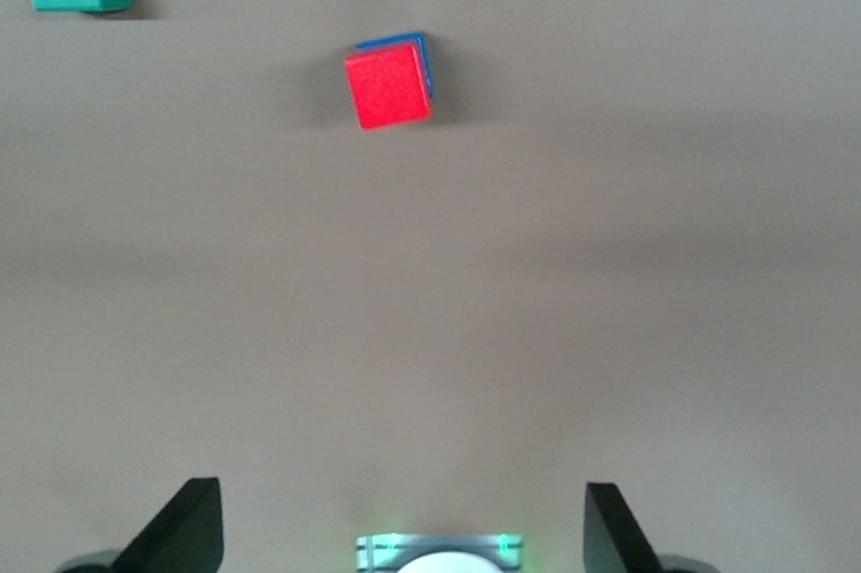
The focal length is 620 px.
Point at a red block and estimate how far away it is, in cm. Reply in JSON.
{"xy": [388, 85], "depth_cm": 42.8}
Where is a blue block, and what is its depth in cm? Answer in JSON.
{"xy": [412, 39], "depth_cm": 45.9}
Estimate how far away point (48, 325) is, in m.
0.60
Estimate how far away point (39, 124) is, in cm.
51.7
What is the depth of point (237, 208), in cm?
55.2
